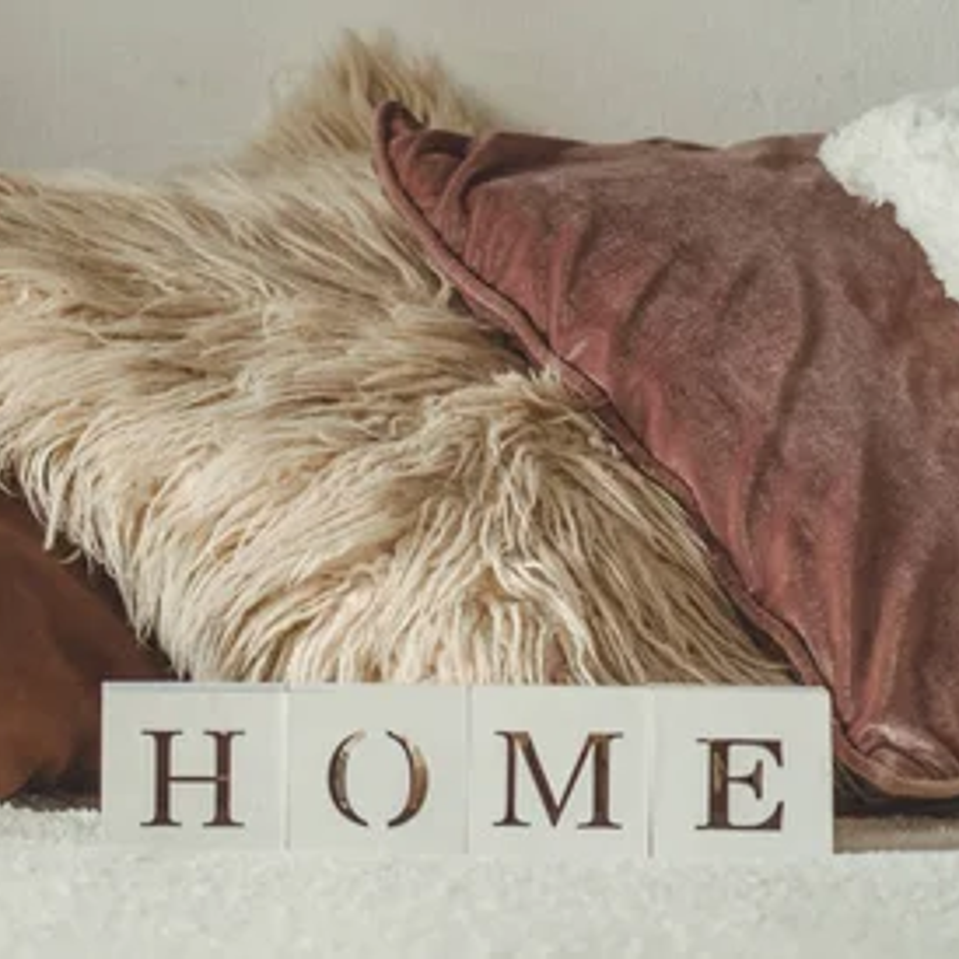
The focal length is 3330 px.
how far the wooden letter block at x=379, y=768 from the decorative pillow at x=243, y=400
I'd say 0.3 metres.
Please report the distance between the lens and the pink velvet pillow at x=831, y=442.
It's about 1.5 metres away.
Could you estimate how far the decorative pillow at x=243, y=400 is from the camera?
1.6 metres from the camera.
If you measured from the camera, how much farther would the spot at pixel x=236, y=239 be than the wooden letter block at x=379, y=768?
Depth difference is 0.3 metres.
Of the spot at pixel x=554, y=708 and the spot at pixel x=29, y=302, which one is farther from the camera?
The spot at pixel x=29, y=302 is deeper.
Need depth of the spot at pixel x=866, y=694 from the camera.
1.5 metres, roughly.
